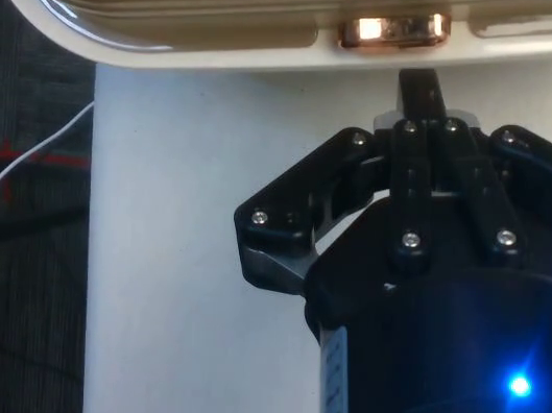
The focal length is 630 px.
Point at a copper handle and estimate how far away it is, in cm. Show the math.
Location: (392, 31)
Opposite edges: (338, 35), (449, 28)
Apparent span = √((449 − 338)² + (35 − 28)²) = 111 px
Physical span ≈ 4.3 cm
Distance from the camera = focal length × physical span / apparent span = 630 × 4.3 / 111 = 24.4 cm
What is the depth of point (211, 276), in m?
0.425
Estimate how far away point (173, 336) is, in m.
0.432
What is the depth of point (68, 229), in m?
1.262
